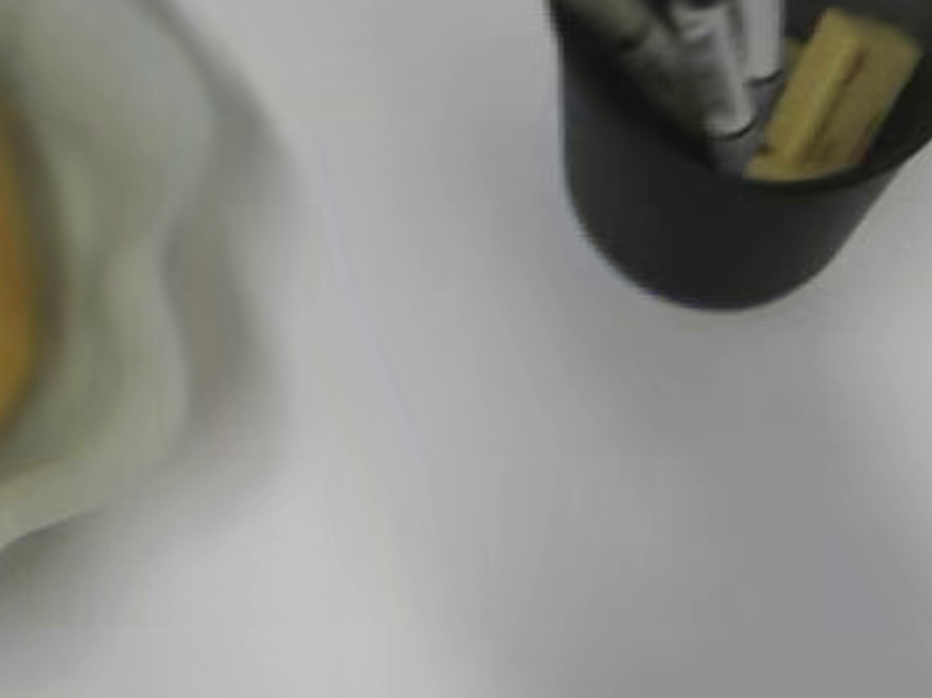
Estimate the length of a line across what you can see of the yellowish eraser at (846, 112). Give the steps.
True size ≈ 2.2 cm
Opposite edges: (786, 85), (879, 127)
Size in pixels = √((879 − 786)² + (127 − 85)²) = 102 px
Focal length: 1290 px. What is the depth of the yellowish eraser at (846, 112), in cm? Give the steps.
Depth = focal length × true size ÷ size in pixels = 1290 × 2.2 ÷ 102 = 27.8 cm
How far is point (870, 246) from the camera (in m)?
0.338
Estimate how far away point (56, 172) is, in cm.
31.4
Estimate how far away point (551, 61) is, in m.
0.334
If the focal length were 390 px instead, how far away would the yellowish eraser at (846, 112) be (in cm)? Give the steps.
Depth = focal length × true size ÷ size in pixels = 390 × 2.2 ÷ 102 = 8.4 cm
